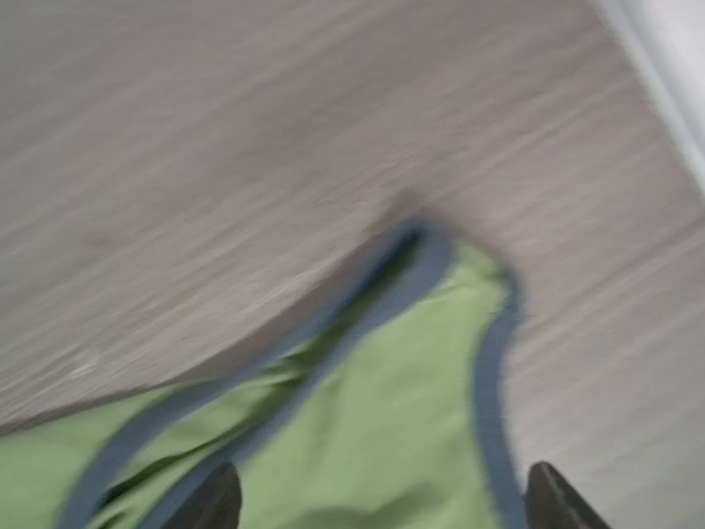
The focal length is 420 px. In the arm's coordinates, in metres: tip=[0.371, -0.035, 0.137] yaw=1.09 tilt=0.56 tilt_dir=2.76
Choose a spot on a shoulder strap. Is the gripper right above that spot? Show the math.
Shoulder strap: pixel (398, 356)
Spot straight below the gripper: (414, 369)
Error right in the picture ≈ -0.009 m
Error up in the picture ≈ 0.006 m
Picture right, in the arm's axes = (cos(yaw), sin(yaw)) = (cos(1.09), sin(1.09)) = (0.462, 0.887)
Picture up, in the arm's axes = (-sin(yaw), cos(yaw)) = (-0.887, 0.462)
Move = error right × picture right + error up × picture up = -0.009 × (0.462, 0.887) + 0.006 × (-0.887, 0.462) = (-0.009, -0.005) m
Target = tip + move = (0.371, -0.035) + (-0.009, -0.005) = (0.362, -0.040) m
Distance to move = √((-0.009)² + (-0.005)²) = 0.010 m
Lined up (within 0.02 m)? 0.010 < 0.02, so yes
